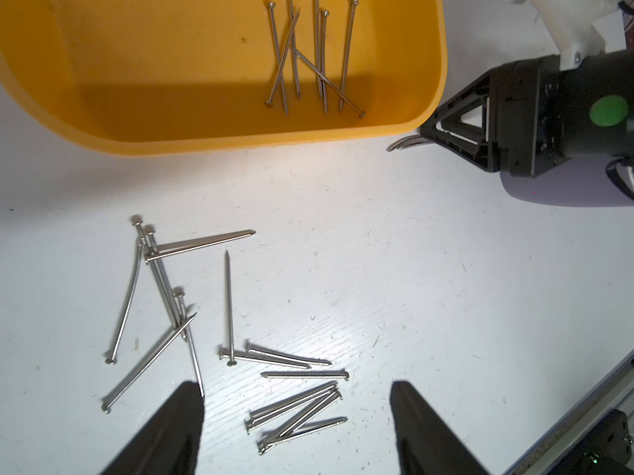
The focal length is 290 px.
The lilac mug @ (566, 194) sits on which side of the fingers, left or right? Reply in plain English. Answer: To grasp the lilac mug @ (566, 194), the jaws have to slide right.
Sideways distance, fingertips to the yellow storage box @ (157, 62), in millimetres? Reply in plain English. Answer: With respect to the gripper tips, the lateral displacement of the yellow storage box @ (157, 62) is 93 millimetres left.
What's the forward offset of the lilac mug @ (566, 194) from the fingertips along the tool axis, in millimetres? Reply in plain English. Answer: The approach depth from the fingertips to the lilac mug @ (566, 194) is about 187 millimetres.
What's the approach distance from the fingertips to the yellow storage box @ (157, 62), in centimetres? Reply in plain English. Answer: Looking down the gripper's axis, the fingertips are behind the yellow storage box @ (157, 62) by 15.3 centimetres.
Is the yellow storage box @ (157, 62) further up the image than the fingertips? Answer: Yes.
